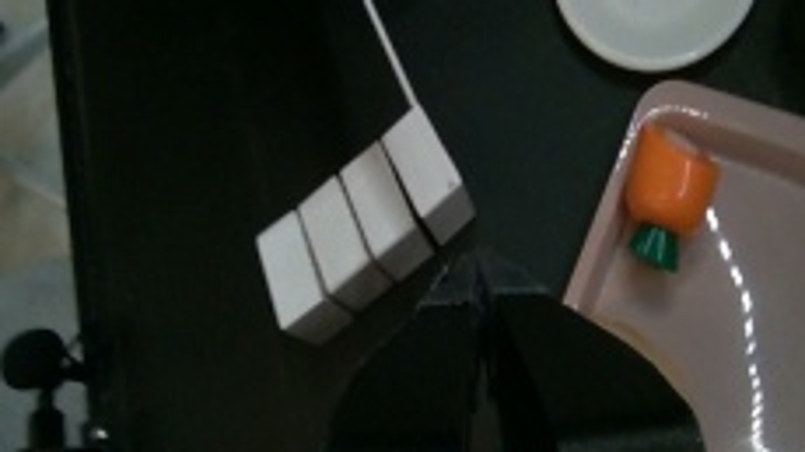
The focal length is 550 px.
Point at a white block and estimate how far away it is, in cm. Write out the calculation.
Pixel: (390, 233)
Opposite edges: (361, 224), (405, 202)
Apparent span = √((405 − 361)² + (224 − 202)²) = 49 px
Real span ≈ 2.1 cm
Distance = focal length × real span / apparent span = 550 × 2.1 / 49 = 23.6 cm
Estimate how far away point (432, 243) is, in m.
0.26
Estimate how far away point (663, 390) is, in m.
0.08
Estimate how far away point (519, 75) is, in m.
0.28
